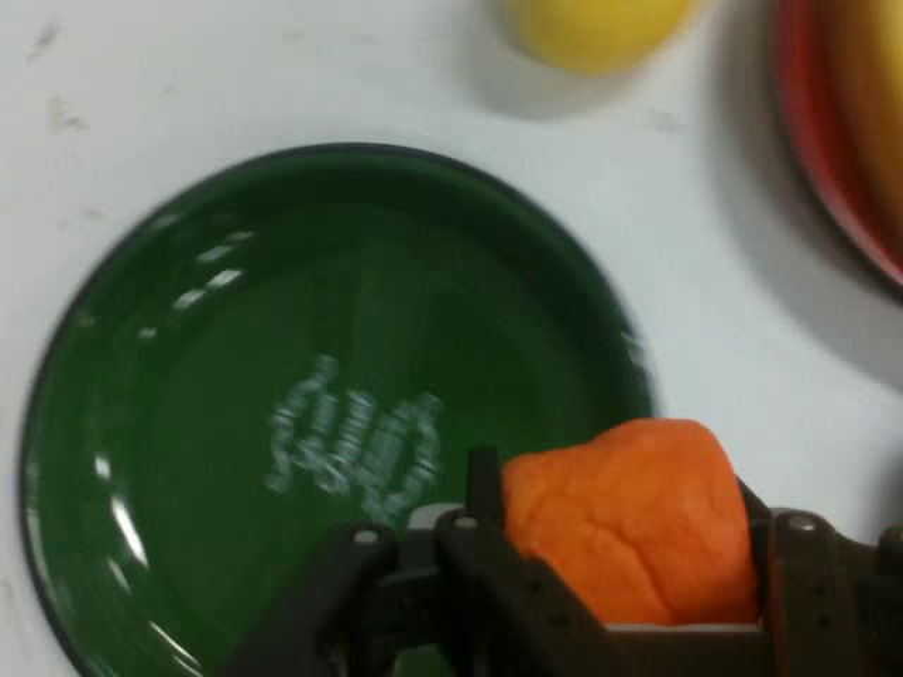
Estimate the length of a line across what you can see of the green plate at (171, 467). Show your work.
True size ≈ 22.0 cm
Edge pixels: (24, 538), (553, 221)
Size in the image = √((553 - 24)² + (538 - 221)²) = 617 px
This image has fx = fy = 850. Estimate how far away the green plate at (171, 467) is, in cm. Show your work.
Distance = focal length · true size / size in the image = 850 · 22.0 / 617 = 30.3 cm
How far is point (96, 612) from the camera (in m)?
0.31
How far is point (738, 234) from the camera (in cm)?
32.5
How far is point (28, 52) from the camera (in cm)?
35.8
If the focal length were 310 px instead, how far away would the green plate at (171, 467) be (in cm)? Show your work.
Distance = focal length · true size / size in the image = 310 · 22.0 / 617 = 11.1 cm
